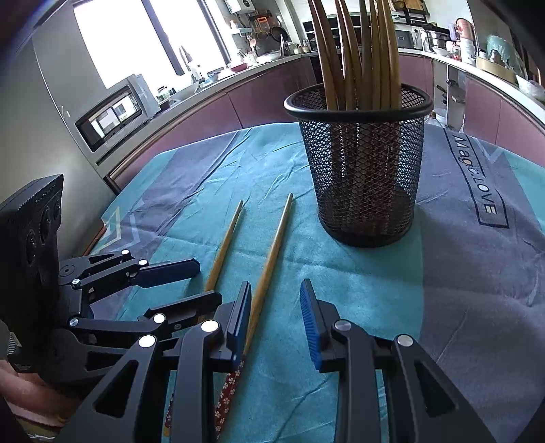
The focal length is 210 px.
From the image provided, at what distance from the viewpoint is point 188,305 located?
0.121 m

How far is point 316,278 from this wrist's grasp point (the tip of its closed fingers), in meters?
0.029

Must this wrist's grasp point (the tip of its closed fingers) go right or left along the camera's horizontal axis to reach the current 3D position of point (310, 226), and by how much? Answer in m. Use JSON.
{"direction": "right", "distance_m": 0.028}

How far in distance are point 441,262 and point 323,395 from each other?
0.114 metres

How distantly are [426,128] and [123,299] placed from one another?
42.1 cm

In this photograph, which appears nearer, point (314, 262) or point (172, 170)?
point (314, 262)

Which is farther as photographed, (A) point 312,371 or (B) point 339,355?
(A) point 312,371

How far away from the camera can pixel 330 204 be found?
13.4 cm

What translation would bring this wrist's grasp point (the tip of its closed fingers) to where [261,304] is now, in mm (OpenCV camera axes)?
(-9, 9, 6)

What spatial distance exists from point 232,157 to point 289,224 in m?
0.169

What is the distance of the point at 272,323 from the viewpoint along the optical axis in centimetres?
12.5

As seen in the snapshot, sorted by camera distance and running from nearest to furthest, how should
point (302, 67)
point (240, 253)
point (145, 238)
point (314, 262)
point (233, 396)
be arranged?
point (233, 396) → point (314, 262) → point (240, 253) → point (145, 238) → point (302, 67)

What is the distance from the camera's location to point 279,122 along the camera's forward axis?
1384 millimetres

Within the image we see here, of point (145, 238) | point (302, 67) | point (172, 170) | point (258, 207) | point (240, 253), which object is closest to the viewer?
point (240, 253)

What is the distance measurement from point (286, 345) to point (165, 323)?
71 millimetres

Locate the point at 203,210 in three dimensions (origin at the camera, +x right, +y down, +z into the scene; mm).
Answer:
(-79, -28, 225)

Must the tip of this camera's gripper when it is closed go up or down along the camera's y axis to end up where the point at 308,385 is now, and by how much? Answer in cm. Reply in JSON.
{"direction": "down", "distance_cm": 4.6}

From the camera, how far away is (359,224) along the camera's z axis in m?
0.128

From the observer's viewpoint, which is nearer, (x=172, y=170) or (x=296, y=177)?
(x=296, y=177)

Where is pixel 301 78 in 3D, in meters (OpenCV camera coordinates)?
(0.277, -1.596, 1.666)

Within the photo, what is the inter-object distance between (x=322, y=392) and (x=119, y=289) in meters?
0.158

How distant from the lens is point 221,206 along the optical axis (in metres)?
0.219

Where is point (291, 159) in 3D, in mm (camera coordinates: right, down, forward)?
(21, -90, 237)

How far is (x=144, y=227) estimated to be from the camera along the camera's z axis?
24.9 cm

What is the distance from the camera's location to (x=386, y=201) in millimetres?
109

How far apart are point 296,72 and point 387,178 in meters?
2.119

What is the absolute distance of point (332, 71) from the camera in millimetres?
109
